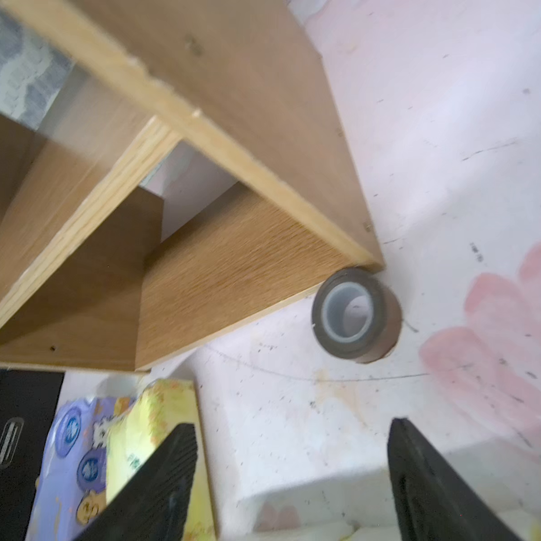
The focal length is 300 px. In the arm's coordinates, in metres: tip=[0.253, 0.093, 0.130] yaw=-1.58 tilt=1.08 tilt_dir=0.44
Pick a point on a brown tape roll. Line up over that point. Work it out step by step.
Brown tape roll: at (355, 309)
Spot straight below the gripper: (417, 432)
Gap right in the image ≈ -0.030 m
Gap up in the image ≈ 0.075 m
Image right, in the arm's axes = (cos(yaw), sin(yaw)) = (cos(-1.58), sin(-1.58)) = (-0.009, -1.000)
Image up, in the arm's axes = (-sin(yaw), cos(yaw)) = (1.000, -0.009)
Move = gap right · image right + gap up · image up = -0.030 · (-0.009, -1.000) + 0.075 · (1.000, -0.009) = (0.075, 0.029) m
New position = tip + move = (0.253, 0.093) + (0.075, 0.029) = (0.328, 0.122) m
Distance to move = √(0.075² + 0.029²) = 0.080 m
Lined up before moving (within 0.02 m)? 0.080 ≥ 0.02, so no
